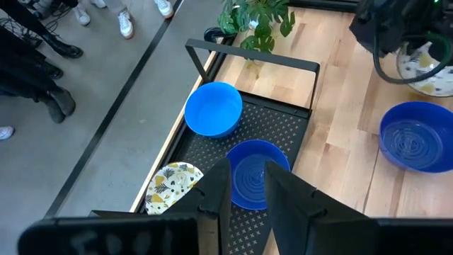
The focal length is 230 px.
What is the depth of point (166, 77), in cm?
169.7
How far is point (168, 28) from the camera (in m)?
1.899
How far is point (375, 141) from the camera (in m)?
0.406
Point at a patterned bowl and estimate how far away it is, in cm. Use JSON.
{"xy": [170, 185], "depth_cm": 44.0}
